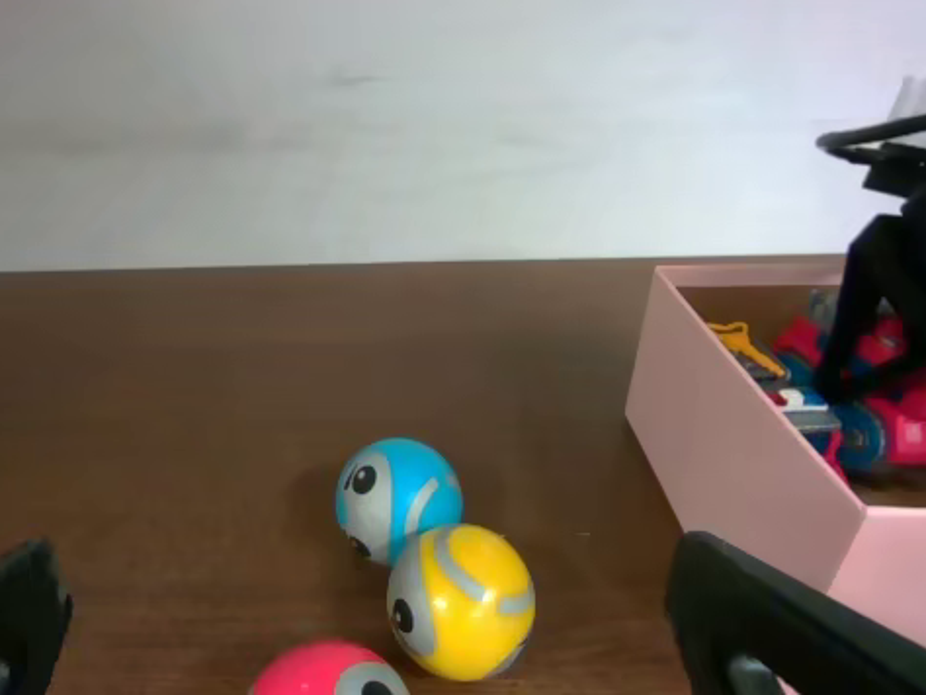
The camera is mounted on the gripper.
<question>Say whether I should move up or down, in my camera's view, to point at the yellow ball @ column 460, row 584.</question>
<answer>down</answer>
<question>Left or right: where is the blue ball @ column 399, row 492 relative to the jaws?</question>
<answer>right</answer>
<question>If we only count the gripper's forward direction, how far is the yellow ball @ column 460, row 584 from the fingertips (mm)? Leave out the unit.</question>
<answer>99</answer>
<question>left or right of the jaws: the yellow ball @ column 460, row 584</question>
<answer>right</answer>
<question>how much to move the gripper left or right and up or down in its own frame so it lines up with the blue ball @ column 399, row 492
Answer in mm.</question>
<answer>right: 12, down: 107</answer>
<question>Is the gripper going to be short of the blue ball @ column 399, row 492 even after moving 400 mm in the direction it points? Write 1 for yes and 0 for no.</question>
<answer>0</answer>
